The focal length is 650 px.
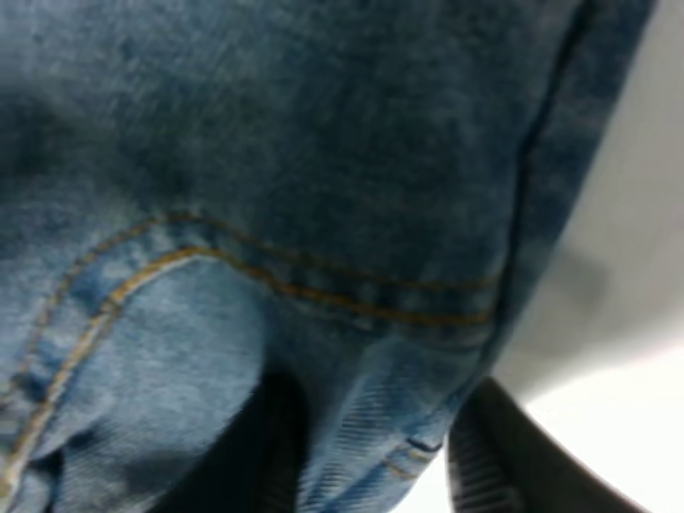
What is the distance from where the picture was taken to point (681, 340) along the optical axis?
10.6 cm

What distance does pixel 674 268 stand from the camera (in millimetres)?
101
